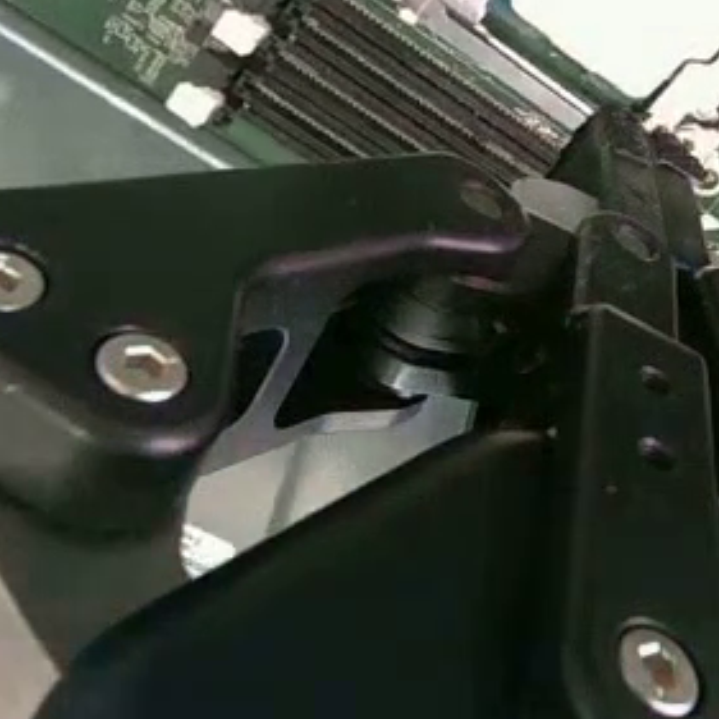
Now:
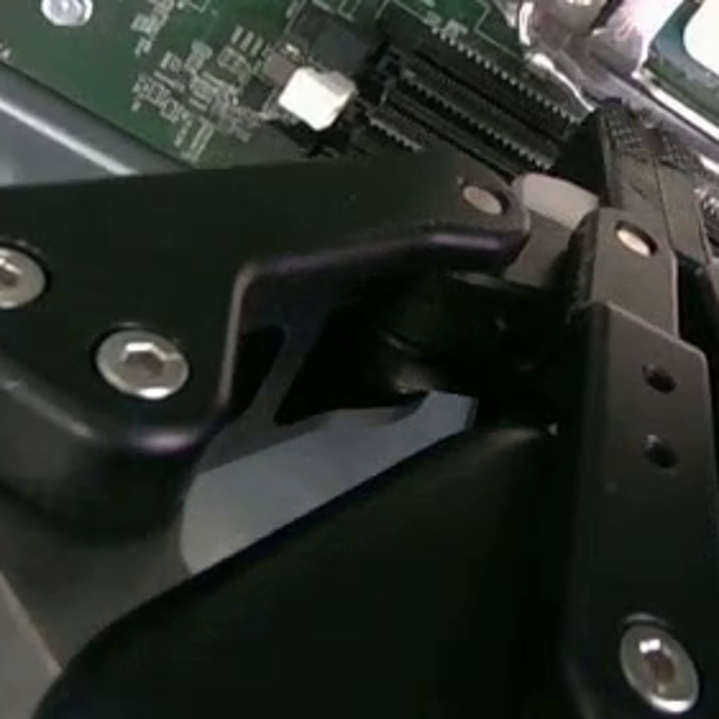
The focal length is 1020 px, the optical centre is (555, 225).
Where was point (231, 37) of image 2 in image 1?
out of view
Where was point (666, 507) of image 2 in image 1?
on the gripper
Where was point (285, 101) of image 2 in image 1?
[216, 33]
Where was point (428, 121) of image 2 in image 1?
[326, 57]
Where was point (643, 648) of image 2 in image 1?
on the gripper
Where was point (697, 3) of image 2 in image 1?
out of view
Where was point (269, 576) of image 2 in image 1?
on the gripper
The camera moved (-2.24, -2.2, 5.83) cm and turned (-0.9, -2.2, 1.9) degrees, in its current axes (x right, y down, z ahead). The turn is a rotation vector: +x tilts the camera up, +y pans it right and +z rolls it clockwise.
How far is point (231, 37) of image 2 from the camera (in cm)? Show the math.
Match in image 1: out of view, so can't triangulate
Depth ≈ 16.4 cm
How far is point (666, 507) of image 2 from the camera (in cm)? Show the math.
Match in image 1: it moves with the camera, so can't triangulate
Depth ≈ 7.7 cm
